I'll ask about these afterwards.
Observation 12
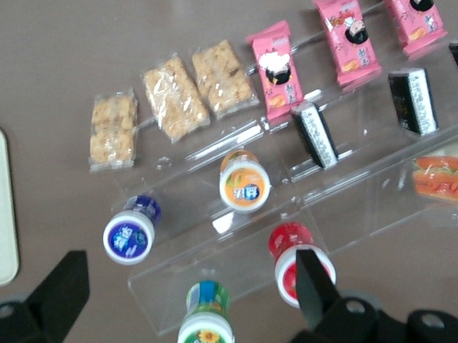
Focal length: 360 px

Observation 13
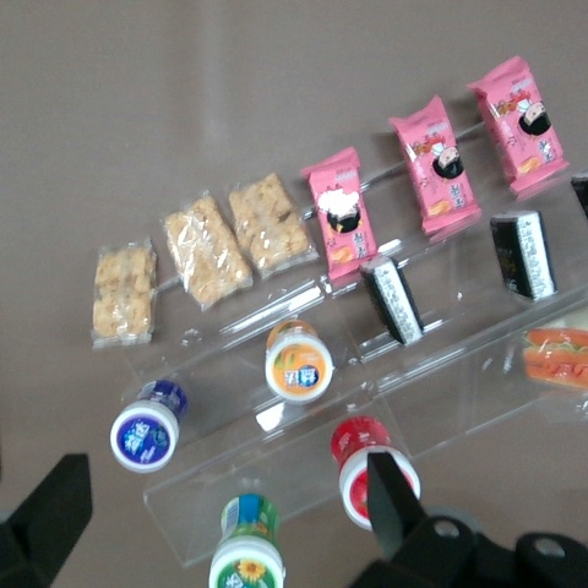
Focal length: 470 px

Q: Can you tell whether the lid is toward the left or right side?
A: left
